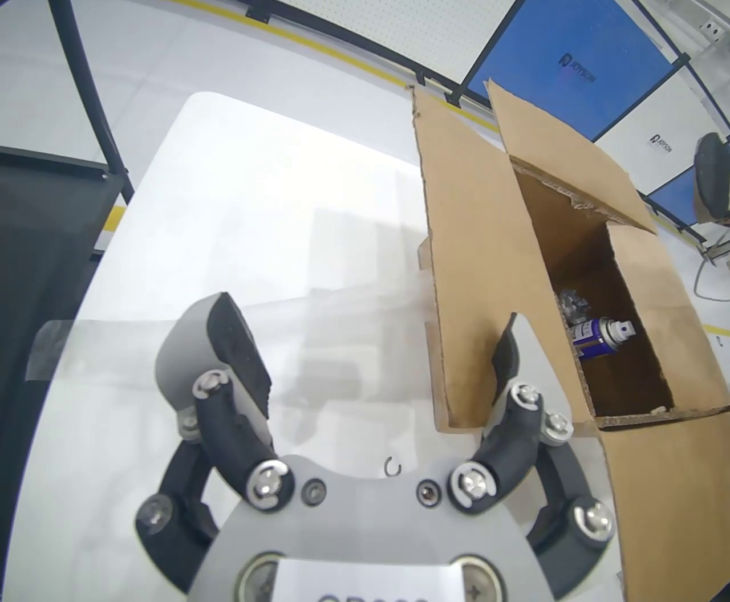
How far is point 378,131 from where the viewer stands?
63.11 inches

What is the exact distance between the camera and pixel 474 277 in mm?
149

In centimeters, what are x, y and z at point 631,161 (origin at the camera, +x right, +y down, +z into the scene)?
(272.0, -147.5, 264.4)

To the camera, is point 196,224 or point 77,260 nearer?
point 196,224

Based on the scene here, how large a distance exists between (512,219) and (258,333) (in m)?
0.234

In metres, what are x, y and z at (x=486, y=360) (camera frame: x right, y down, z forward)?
(0.056, 0.029, 0.133)

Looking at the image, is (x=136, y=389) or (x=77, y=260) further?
(x=77, y=260)

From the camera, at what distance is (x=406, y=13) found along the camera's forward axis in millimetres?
1609

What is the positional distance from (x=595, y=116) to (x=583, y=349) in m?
3.082

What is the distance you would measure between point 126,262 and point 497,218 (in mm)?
308

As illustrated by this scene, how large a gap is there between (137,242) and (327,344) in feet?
0.659

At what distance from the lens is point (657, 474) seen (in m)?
0.150

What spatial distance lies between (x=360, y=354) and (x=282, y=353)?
7.9 centimetres

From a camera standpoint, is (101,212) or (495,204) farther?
(101,212)

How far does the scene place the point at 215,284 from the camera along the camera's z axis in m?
0.256

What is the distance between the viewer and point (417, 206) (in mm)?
417

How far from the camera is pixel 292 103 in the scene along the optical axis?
140.0cm

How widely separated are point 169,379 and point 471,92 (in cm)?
274.8

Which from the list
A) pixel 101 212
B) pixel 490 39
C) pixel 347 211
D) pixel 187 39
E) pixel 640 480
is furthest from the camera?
pixel 490 39

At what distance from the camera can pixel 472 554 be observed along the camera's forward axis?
52 millimetres

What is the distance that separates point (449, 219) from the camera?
159 mm

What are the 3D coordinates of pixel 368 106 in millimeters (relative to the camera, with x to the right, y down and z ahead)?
(-26, -1216, 1663)

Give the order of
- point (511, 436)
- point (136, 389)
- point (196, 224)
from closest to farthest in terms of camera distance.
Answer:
1. point (511, 436)
2. point (136, 389)
3. point (196, 224)
